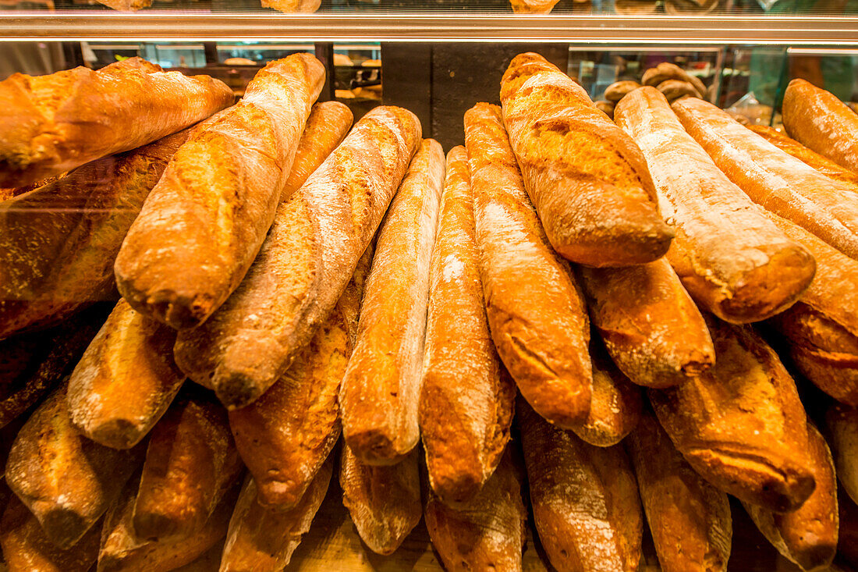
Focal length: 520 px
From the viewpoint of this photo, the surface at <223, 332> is 43.0 cm away.
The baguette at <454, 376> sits 46.0 cm from the camera.
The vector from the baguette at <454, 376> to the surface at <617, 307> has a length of 16.0 cm.
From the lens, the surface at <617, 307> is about 46.8 cm away.
